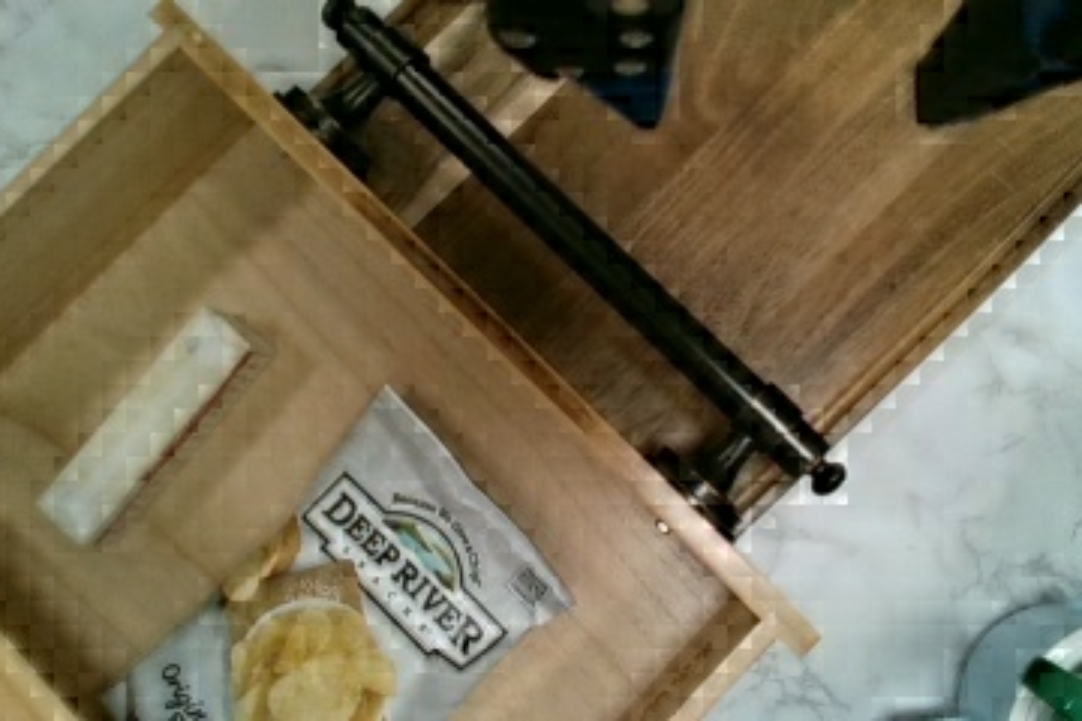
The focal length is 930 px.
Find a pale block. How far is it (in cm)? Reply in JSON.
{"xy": [148, 428], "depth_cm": 41.6}
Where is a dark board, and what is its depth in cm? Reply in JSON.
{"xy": [876, 241], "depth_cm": 45.6}
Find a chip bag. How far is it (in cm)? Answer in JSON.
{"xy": [392, 581], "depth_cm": 40.0}
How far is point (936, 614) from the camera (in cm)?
45.1
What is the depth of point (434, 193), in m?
0.474
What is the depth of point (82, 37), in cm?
50.8
